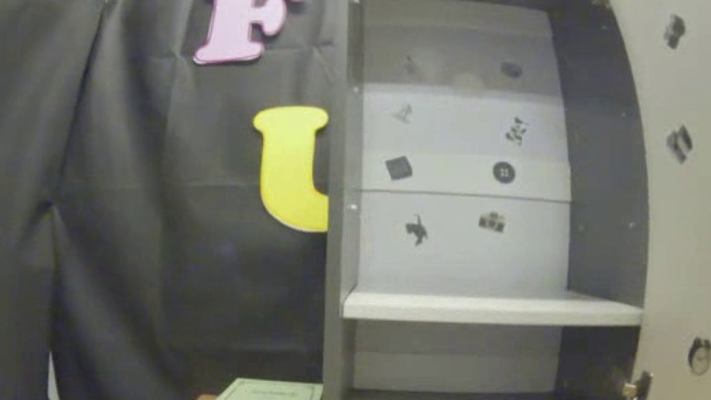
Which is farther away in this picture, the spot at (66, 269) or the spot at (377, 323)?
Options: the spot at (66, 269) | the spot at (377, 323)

the spot at (66, 269)

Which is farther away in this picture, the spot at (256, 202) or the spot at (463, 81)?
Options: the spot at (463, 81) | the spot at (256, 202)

the spot at (256, 202)

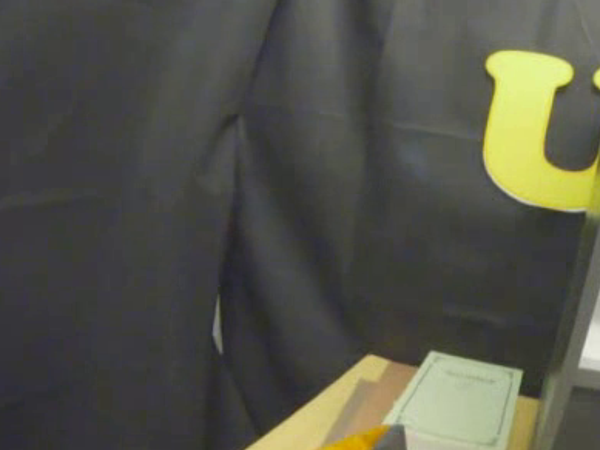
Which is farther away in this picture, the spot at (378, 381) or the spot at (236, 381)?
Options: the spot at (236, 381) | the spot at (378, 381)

the spot at (236, 381)

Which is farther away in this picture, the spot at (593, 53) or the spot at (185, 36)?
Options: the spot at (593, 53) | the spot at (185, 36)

the spot at (185, 36)

